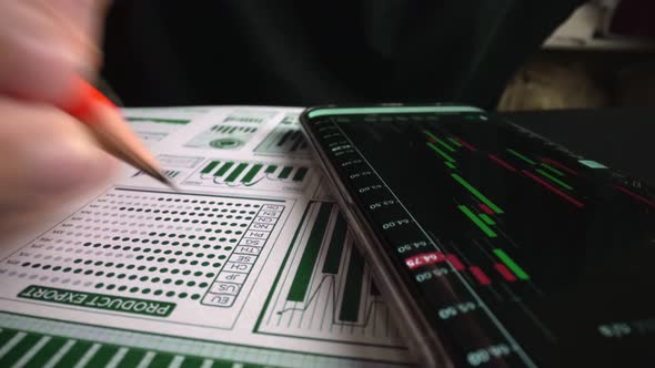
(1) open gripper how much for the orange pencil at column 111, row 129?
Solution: approx. 0.8 centimetres
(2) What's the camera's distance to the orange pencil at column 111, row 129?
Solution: approx. 12.6 centimetres
